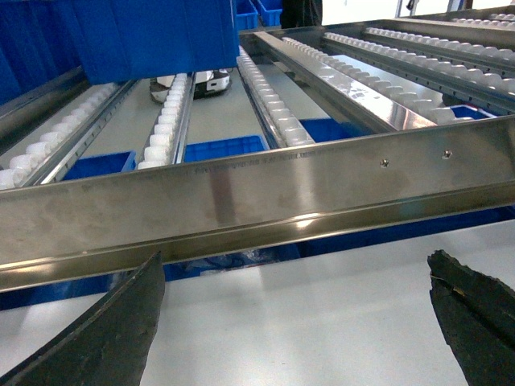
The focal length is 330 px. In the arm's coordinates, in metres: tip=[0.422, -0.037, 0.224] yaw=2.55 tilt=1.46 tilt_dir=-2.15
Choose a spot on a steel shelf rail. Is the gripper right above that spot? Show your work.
Steel shelf rail: at (266, 194)
Spot straight below the gripper: below the image
Error right in the image ≈ -0.013 m
Error up in the image ≈ 0.147 m
Image right, in the arm's axes = (cos(yaw), sin(yaw)) = (cos(2.55), sin(2.55)) = (-0.830, 0.558)
Image up, in the arm's axes = (-sin(yaw), cos(yaw)) = (-0.558, -0.830)
Move = error right × image right + error up × image up = -0.013 × (-0.830, 0.558) + 0.147 × (-0.558, -0.830) = (-0.071, -0.129) m
Goal = tip + move = (0.422, -0.037) + (-0.071, -0.129) = (0.351, -0.166) m
Distance to move = √((-0.071)² + (-0.129)²) = 0.147 m
Lined up (within 0.02 m)? 0.147 ≥ 0.02, so no
